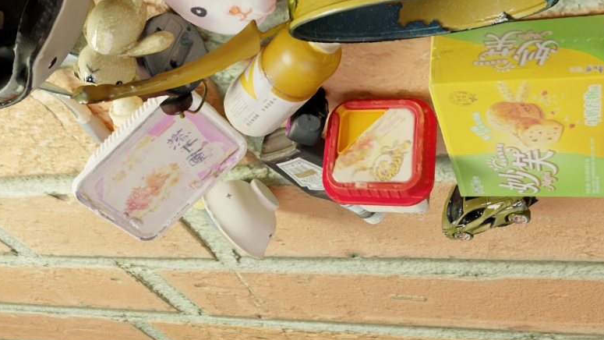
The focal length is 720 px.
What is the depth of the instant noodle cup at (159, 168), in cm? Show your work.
Opposite edges: (100, 216), (213, 108)
True span ≈ 18.1 cm
Span in the image = √((213 - 100)² + (216 - 108)²) = 156 px
Distance = focal length · true span / span in the image = 720 · 18.1 / 156 = 83.5 cm
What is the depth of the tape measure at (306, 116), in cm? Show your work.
Opposite edges: (326, 96), (286, 136)
True span ≈ 6.1 cm
Span in the image = √((326 - 286)² + (136 - 96)²) = 57 px
Distance = focal length · true span / span in the image = 720 · 6.1 / 57 = 77.1 cm
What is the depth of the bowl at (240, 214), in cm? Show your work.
Opposite edges: (254, 178), (254, 258)
True span ≈ 10.5 cm
Span in the image = 258 - 178 = 80 px
Distance = focal length · true span / span in the image = 720 · 10.5 / 80 = 94.5 cm
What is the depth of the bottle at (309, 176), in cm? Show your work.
Opposite edges: (267, 135), (383, 217)
True span ≈ 17.7 cm
Span in the image = √((383 - 267)² + (217 - 135)²) = 142 px
Distance = focal length · true span / span in the image = 720 · 17.7 / 142 = 89.7 cm
